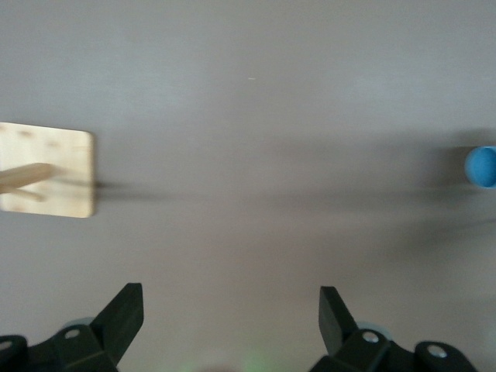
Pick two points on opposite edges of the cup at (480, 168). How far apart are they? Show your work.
True span: about 7.5 cm
Endpoints: (480, 146), (480, 187)
Span in pixels = 187 - 146 = 41 px
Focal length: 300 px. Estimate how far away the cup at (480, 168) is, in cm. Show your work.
Distance = focal length * true span / span in pixels = 300 * 7.5 / 41 = 54.9 cm
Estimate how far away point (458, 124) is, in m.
0.567
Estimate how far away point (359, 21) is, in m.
0.513
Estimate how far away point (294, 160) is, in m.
0.565
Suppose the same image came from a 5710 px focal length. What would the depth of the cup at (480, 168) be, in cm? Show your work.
Distance = focal length * true span / span in pixels = 5710 * 7.5 / 41 = 1044.5 cm
